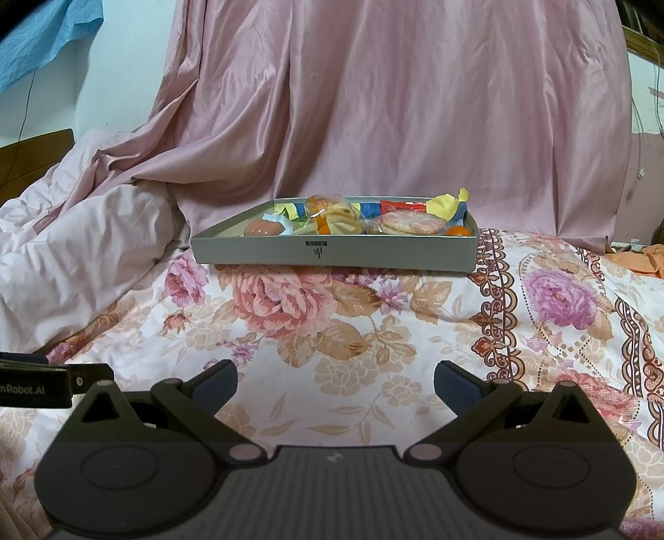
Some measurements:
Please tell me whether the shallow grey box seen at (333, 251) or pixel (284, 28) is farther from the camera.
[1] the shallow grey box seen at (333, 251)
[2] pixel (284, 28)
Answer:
[2] pixel (284, 28)
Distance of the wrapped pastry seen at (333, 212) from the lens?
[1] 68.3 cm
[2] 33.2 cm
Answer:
[2] 33.2 cm
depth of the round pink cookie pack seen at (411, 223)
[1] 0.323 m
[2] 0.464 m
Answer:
[1] 0.323 m
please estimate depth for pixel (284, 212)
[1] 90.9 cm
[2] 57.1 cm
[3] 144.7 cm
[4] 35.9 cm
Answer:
[2] 57.1 cm
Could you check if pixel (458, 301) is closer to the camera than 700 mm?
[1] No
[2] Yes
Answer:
[2] Yes
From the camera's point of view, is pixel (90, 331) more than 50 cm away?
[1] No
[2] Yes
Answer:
[1] No
